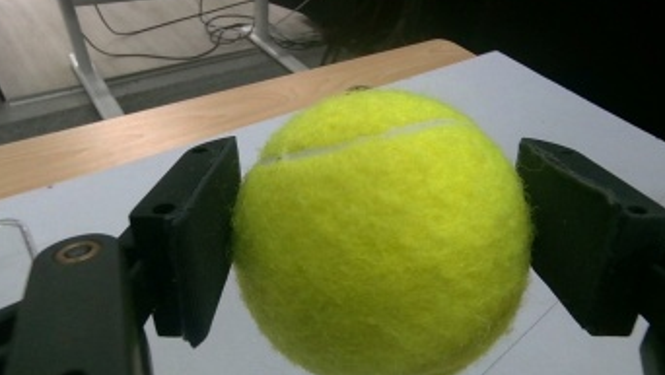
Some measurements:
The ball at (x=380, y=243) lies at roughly 7.5 cm from the camera.
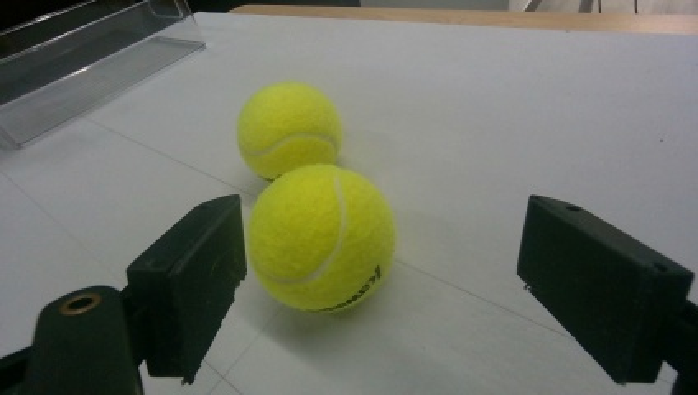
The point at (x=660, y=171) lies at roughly 20.0 cm from the camera.
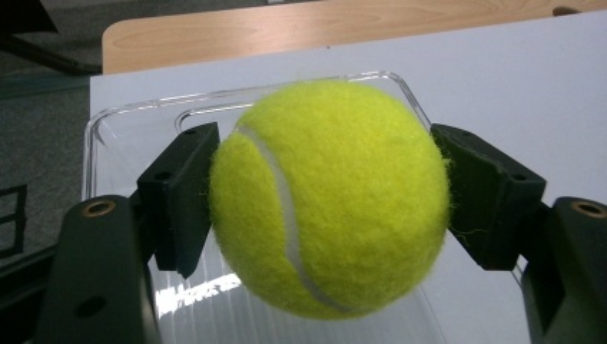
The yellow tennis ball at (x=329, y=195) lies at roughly 7.1 cm from the camera.
